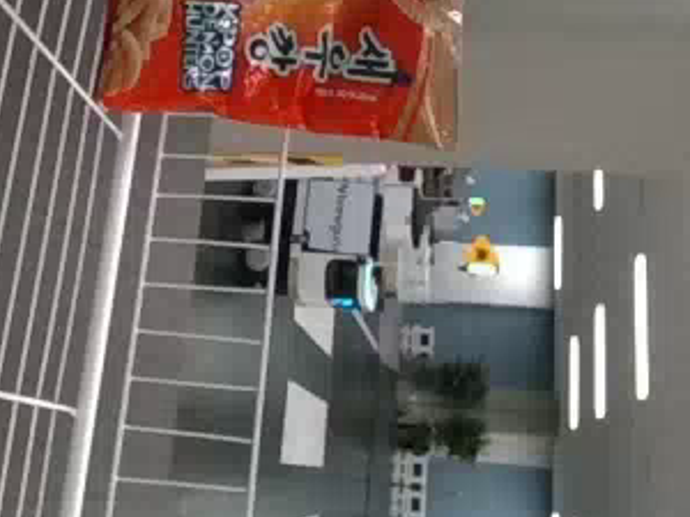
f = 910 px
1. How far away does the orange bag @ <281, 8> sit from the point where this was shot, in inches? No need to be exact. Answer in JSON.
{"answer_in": 19}
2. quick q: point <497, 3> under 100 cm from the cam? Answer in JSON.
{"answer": false}
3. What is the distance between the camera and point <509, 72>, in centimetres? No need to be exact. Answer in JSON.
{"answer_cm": 178}
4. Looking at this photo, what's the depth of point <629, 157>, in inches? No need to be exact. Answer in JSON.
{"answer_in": 85}
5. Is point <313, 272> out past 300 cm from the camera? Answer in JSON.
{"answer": true}
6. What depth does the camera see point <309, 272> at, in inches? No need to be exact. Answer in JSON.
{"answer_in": 174}
